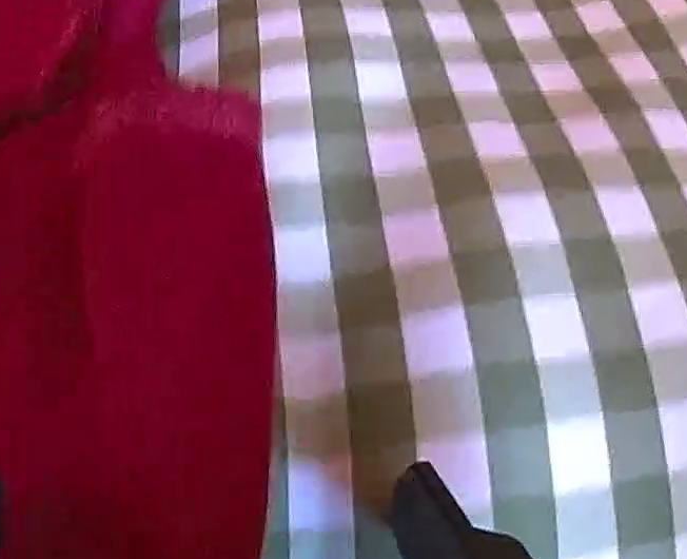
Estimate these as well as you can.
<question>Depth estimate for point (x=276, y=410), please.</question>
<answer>15.2 centimetres</answer>
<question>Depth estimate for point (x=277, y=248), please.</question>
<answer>17.3 centimetres</answer>
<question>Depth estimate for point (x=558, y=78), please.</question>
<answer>20.2 centimetres</answer>
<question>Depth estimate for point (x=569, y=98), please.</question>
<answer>19.7 centimetres</answer>
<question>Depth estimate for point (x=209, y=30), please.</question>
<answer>22.6 centimetres</answer>
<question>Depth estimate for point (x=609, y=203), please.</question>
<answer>17.7 centimetres</answer>
